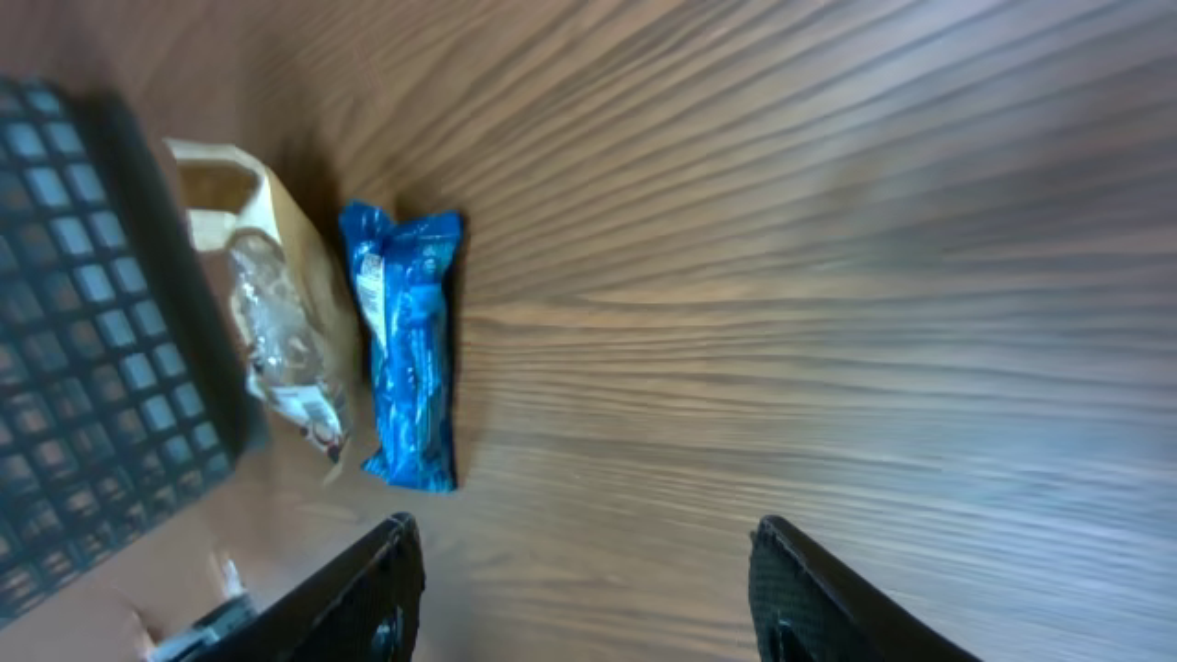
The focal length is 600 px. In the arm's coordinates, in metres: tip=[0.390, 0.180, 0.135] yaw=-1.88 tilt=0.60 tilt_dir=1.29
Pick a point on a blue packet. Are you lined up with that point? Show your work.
Blue packet: pixel (398, 251)
Spot straight below the gripper: (825, 283)
Error right in the image ~ -0.185 m
Error up in the image ~ -0.015 m, after correcting for the viewing angle (in raw pixels, the point is above the landing spot)
Image right, in the arm's axes = (cos(yaw), sin(yaw)) = (cos(-1.88), sin(-1.88)) = (-0.304, -0.953)
Image up, in the arm's axes = (-sin(yaw), cos(yaw)) = (0.953, -0.304)
Move = error right * image right + error up * image up = -0.185 * (-0.304, -0.953) + (-0.015) * (0.953, -0.304) = (0.042, 0.181) m
Goal = tip + move = (0.390, 0.180) + (0.042, 0.181) = (0.432, 0.361) m
Distance to move = sqrt(0.042**2 + 0.181**2) = 0.186 m
Lined up (within 0.02 m)? 0.186 >= 0.02, so no
